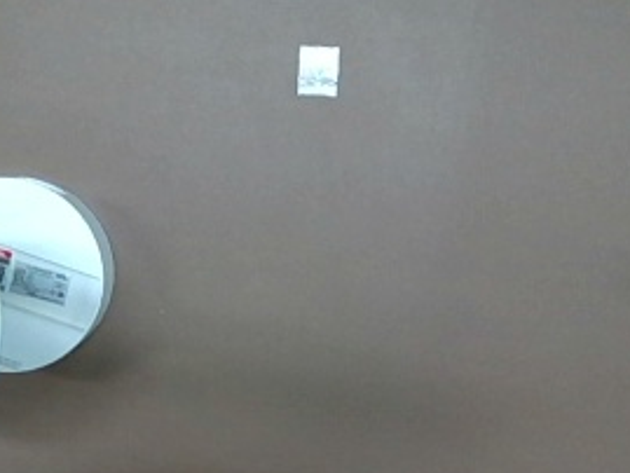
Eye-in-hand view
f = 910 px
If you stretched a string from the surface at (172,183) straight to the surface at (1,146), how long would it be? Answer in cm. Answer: 10.8 cm
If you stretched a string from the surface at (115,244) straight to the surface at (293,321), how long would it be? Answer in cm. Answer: 12.2 cm
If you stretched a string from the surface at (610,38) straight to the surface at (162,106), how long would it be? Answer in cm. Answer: 27.6 cm
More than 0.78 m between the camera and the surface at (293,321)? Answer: No
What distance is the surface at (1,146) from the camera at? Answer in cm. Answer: 55.8 cm
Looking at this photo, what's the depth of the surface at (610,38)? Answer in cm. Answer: 57.7 cm
